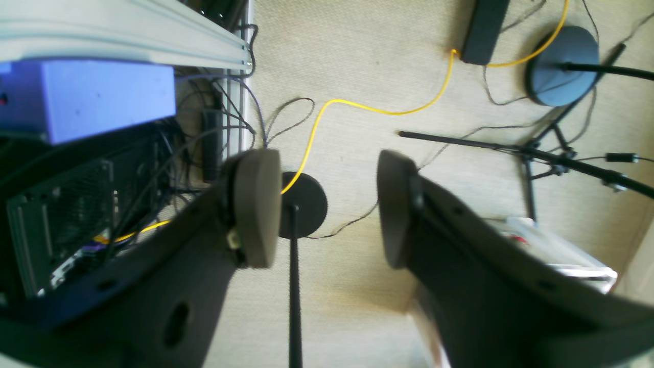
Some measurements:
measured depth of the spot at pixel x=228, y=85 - 0.703 m
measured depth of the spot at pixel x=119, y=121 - 0.180 m
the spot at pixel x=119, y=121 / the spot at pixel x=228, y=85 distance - 0.576 m
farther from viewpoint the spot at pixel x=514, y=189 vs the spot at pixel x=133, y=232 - The spot at pixel x=514, y=189
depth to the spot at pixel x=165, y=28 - 0.258 m
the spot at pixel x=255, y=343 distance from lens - 1.091 m
